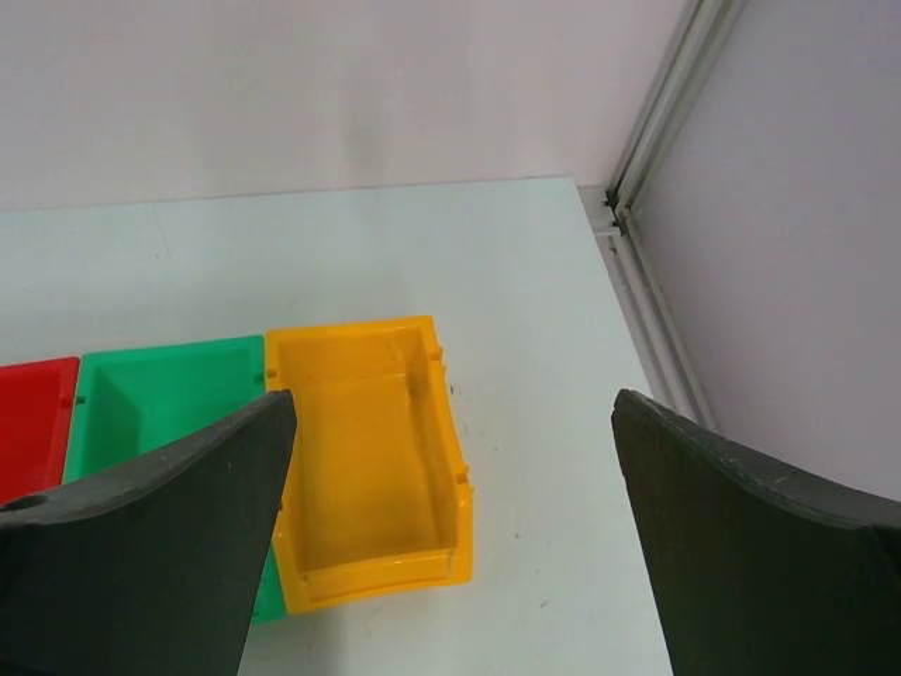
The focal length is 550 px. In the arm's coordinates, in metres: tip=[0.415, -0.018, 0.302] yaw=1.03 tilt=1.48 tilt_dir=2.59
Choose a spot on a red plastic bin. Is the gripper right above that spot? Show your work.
Red plastic bin: at (38, 387)
Where the gripper would land: (433, 582)
Offset right in the picture ≈ -0.283 m
Offset up in the picture ≈ 0.120 m
Picture right, in the arm's axes = (cos(yaw), sin(yaw)) = (cos(1.03), sin(1.03)) = (0.515, 0.857)
Picture up, in the arm's axes = (-sin(yaw), cos(yaw)) = (-0.857, 0.515)
Move = offset right × picture right + offset up × picture up = -0.283 × (0.515, 0.857) + 0.120 × (-0.857, 0.515) = (-0.249, -0.181) m
Goal = tip + move = (0.415, -0.018) + (-0.249, -0.181) = (0.166, -0.199) m
Length of the move = √((-0.249)² + (-0.181)²) = 0.308 m
Lined up (within 0.02 m)? 0.308 ≥ 0.02, so no
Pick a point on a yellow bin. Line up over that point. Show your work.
Yellow bin: at (373, 521)
Where the gripper would land: (433, 582)
Offset right in the picture ≈ -0.044 m
Offset up in the picture ≈ 0.046 m
Picture right, in the arm's axes = (cos(yaw), sin(yaw)) = (cos(1.03), sin(1.03)) = (0.515, 0.857)
Picture up, in the arm's axes = (-sin(yaw), cos(yaw)) = (-0.857, 0.515)
Move = offset right × picture right + offset up × picture up = -0.044 × (0.515, 0.857) + 0.046 × (-0.857, 0.515) = (-0.062, -0.014) m
Goal = tip + move = (0.415, -0.018) + (-0.062, -0.014) = (0.353, -0.032) m
Length of the move = √((-0.062)² + (-0.014)²) = 0.064 m
Lined up before the move (within 0.02 m)? 0.064 ≥ 0.02, so no
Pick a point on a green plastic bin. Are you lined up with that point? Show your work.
Green plastic bin: at (145, 397)
Where the gripper would land: (433, 582)
Offset right in the picture ≈ -0.227 m
Offset up in the picture ≈ 0.133 m
Picture right, in the arm's axes = (cos(yaw), sin(yaw)) = (cos(1.03), sin(1.03)) = (0.515, 0.857)
Picture up, in the arm's axes = (-sin(yaw), cos(yaw)) = (-0.857, 0.515)
Move = offset right × picture right + offset up × picture up = -0.227 × (0.515, 0.857) + 0.133 × (-0.857, 0.515) = (-0.231, -0.126) m
Goal = tip + move = (0.415, -0.018) + (-0.231, -0.126) = (0.184, -0.144) m
Length of the move = √((-0.231)² + (-0.126)²) = 0.263 m
Lined up (within 0.02 m)? 0.263 ≥ 0.02, so no
